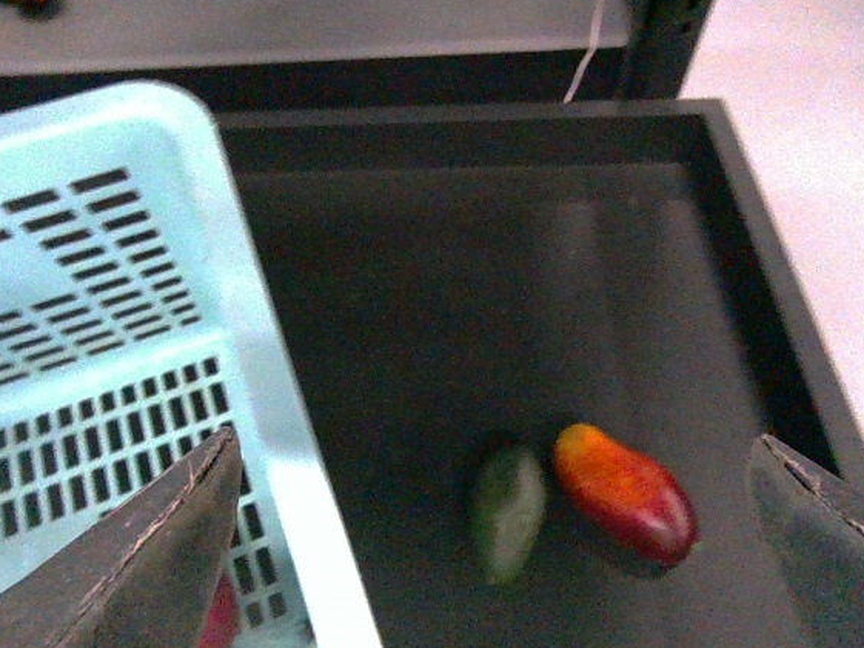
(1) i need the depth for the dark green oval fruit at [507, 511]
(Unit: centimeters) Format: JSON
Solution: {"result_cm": 44.9}
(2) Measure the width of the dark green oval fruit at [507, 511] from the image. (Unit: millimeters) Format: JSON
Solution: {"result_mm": 56}
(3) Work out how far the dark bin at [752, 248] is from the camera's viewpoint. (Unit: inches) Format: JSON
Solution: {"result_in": 22.0}
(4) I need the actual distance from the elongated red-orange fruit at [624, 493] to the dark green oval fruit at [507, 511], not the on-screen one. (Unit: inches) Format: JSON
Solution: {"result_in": 3.4}
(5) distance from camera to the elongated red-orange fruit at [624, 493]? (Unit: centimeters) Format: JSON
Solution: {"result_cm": 45.1}
